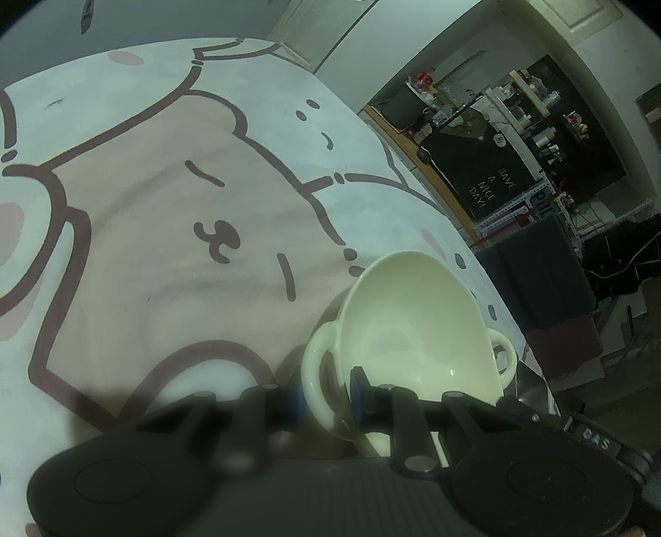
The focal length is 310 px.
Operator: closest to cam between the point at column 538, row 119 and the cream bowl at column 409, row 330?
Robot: The cream bowl at column 409, row 330 is closest.
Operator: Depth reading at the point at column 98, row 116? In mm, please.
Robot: Looks like 163 mm.
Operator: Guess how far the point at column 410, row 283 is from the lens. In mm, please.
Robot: About 228 mm from the camera.
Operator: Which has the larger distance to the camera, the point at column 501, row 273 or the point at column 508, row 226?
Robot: The point at column 508, row 226 is farther.
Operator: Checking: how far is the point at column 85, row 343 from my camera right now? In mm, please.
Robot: It's 126 mm away.
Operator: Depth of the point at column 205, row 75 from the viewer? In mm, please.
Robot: Around 247 mm.
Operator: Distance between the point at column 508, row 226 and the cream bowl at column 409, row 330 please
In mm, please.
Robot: I'd say 1830 mm.
